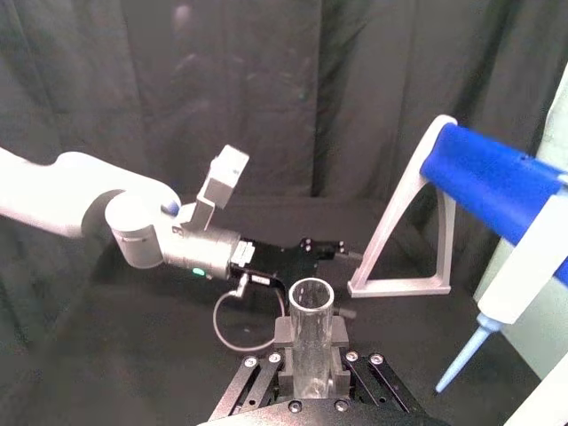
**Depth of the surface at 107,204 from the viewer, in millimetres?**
429 millimetres.

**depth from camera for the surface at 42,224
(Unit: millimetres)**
414 millimetres.

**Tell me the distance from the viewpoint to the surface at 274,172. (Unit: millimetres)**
826 millimetres.

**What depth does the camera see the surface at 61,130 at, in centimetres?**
78.0 centimetres.

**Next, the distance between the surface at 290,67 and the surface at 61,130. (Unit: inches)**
20.9 inches.

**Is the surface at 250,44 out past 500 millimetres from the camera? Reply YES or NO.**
YES.

